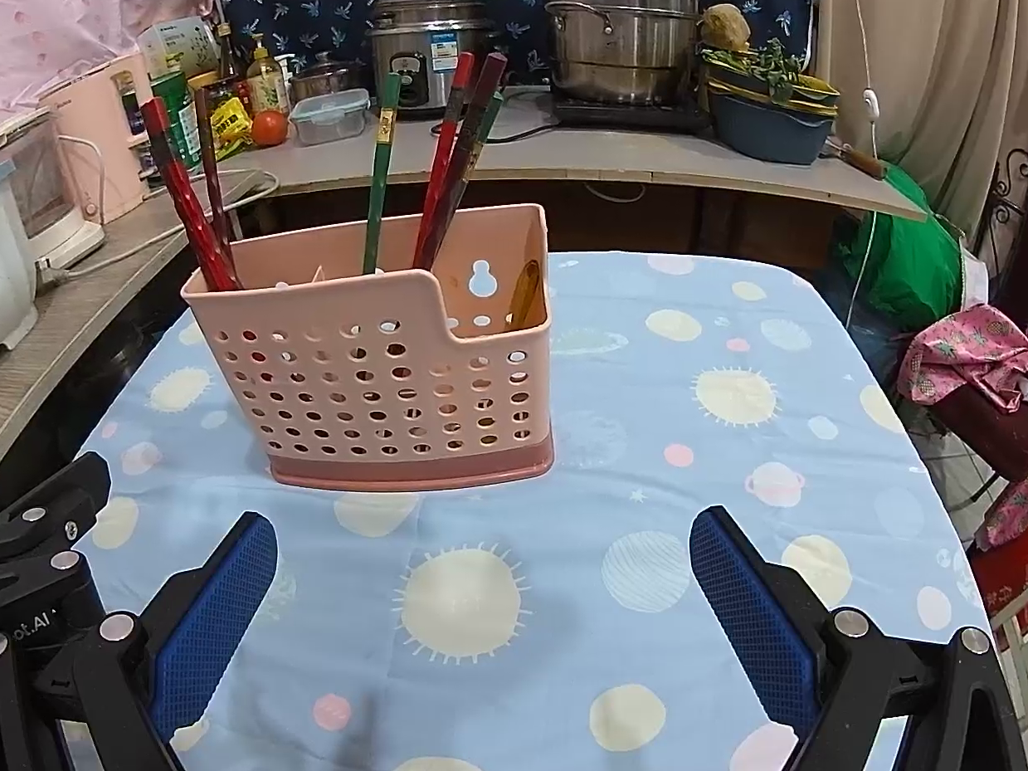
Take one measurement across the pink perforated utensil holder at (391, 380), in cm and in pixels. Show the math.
Real size ≈ 15.8 cm
Opposite edges: (360, 222), (388, 490)
Size in the image = √((388 - 360)² + (490 - 222)²) = 269 px
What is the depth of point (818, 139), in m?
0.637
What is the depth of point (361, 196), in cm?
79.9
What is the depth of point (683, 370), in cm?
36.3
